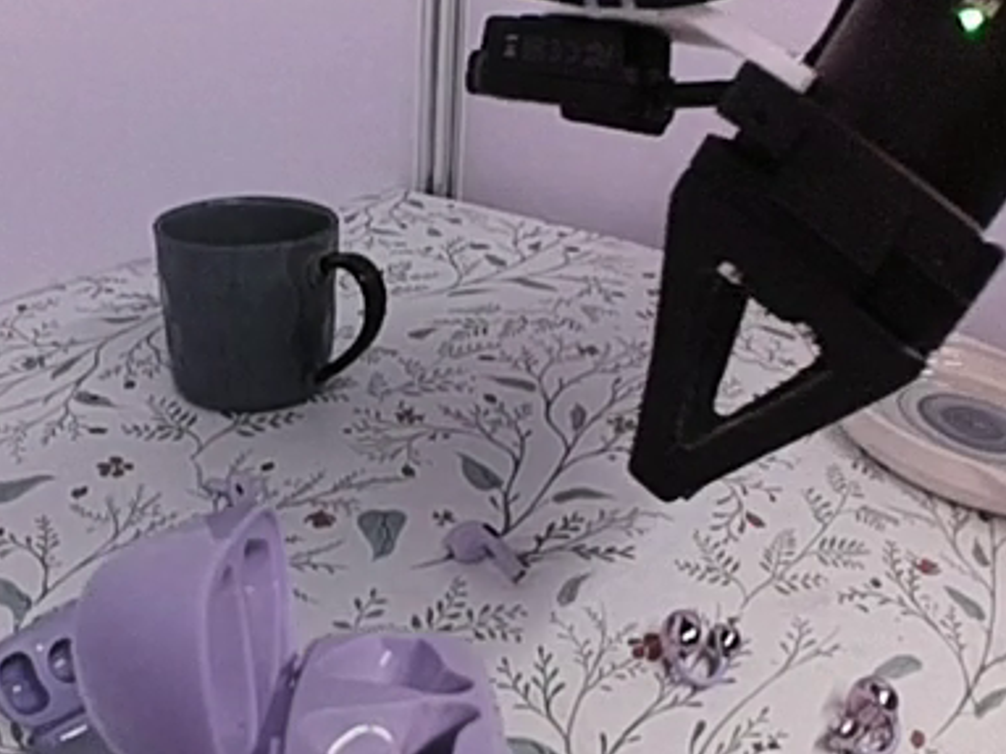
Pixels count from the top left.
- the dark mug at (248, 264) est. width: 108 mm
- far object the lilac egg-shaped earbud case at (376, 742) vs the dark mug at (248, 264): the dark mug
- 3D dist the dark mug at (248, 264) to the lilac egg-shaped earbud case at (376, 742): 336 mm
